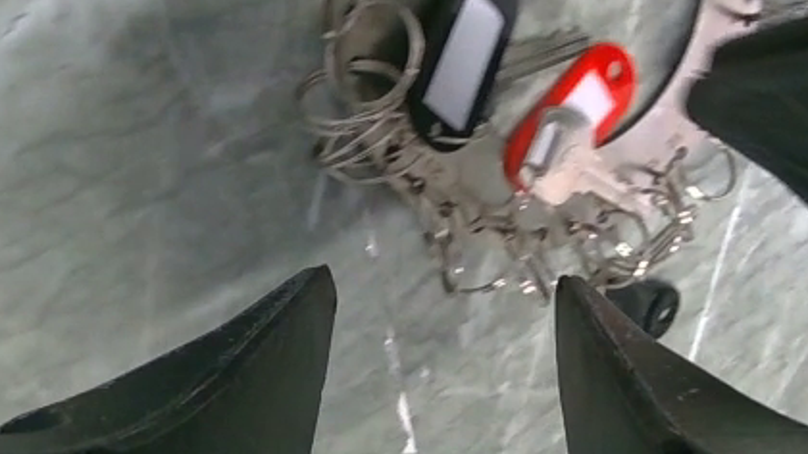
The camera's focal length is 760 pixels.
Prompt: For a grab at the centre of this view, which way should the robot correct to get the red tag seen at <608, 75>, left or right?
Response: right

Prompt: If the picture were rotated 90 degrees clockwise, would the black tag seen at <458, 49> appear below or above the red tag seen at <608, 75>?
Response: above

